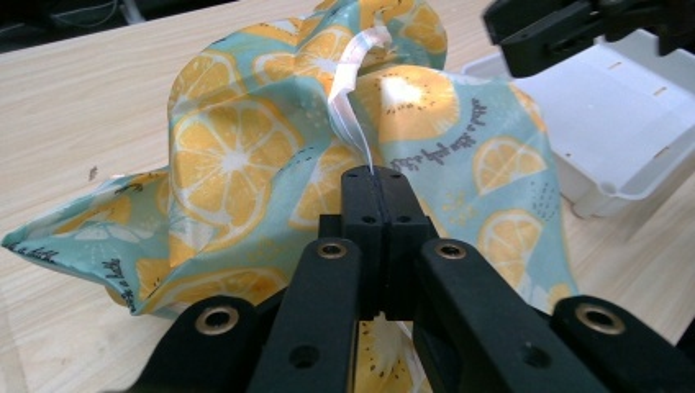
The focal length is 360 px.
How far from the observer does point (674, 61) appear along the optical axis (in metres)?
0.46

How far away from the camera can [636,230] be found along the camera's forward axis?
1.058 ft

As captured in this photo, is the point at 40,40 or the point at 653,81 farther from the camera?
the point at 40,40

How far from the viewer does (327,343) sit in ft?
0.17

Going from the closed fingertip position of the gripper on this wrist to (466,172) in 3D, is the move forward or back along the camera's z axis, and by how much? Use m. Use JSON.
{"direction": "forward", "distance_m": 0.023}

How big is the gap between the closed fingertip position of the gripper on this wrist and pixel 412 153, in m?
0.03

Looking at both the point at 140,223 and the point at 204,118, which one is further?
the point at 140,223

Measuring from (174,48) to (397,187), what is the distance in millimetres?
417

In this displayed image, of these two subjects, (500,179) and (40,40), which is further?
(40,40)

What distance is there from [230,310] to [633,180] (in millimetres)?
425

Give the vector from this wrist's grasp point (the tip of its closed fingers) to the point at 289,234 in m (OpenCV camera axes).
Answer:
(-0.024, 0.018, 0.012)

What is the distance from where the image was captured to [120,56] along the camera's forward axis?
0.40m

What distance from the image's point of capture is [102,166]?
30.6 centimetres

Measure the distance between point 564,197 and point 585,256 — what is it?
60mm

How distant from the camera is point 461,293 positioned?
0.06m

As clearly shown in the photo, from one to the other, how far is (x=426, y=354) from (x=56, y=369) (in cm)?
24.9

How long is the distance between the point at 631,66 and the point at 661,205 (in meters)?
0.25

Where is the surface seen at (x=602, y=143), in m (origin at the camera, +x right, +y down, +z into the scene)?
(0.280, -0.059, 0.388)

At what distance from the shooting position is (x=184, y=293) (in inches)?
4.99

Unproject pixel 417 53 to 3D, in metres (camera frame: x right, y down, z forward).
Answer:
(0.034, -0.069, 0.171)

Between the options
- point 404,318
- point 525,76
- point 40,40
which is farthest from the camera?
point 40,40

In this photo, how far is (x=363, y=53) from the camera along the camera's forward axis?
0.14 meters

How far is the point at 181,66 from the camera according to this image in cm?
39.5

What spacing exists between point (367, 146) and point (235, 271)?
6.6cm

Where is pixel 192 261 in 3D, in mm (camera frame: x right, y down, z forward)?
(-51, 21, 116)

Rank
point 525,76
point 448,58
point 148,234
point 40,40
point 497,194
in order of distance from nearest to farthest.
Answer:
point 497,194, point 148,234, point 525,76, point 448,58, point 40,40

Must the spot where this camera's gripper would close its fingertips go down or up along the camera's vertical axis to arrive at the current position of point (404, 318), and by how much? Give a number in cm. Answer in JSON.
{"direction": "down", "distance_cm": 3.5}
